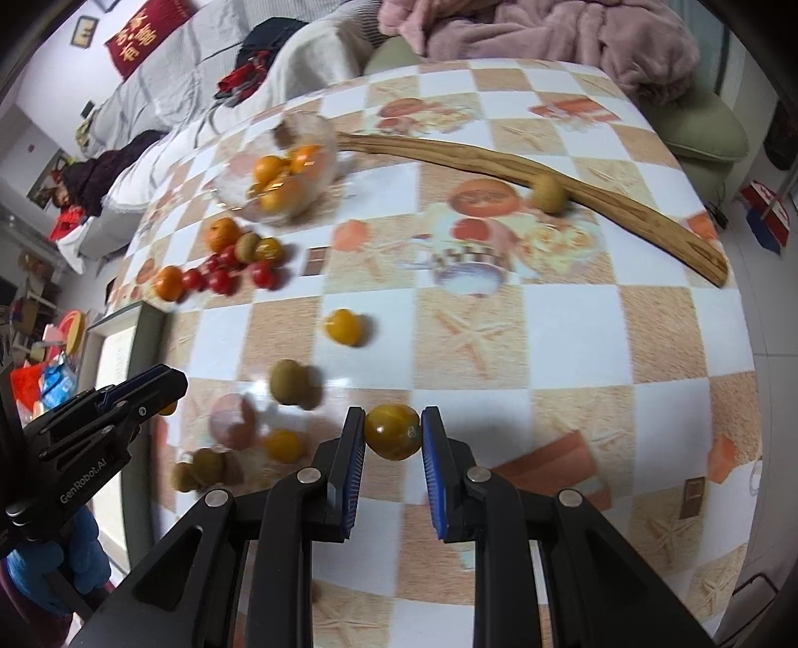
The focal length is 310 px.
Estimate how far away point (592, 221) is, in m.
0.171
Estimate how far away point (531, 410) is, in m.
0.149
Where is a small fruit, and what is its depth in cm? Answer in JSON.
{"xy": [344, 327], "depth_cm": 17.9}
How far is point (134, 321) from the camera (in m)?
0.276
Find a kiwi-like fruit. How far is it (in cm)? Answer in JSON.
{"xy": [289, 388], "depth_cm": 17.4}
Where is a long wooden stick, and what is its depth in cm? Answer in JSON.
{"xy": [622, 210], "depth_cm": 15.5}
